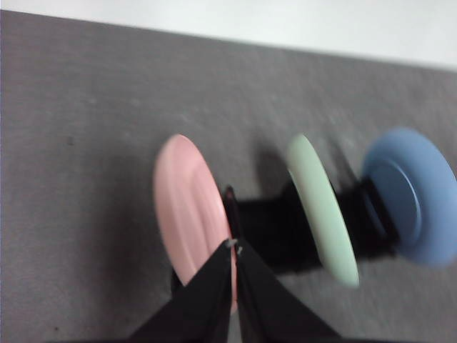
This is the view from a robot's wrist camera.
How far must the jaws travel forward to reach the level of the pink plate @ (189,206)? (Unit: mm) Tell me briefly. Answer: Something like 258 millimeters.
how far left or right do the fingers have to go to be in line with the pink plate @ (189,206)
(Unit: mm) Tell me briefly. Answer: About 56 millimeters to the left, I think.
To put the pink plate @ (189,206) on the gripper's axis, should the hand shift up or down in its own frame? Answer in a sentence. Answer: Move the gripper down.
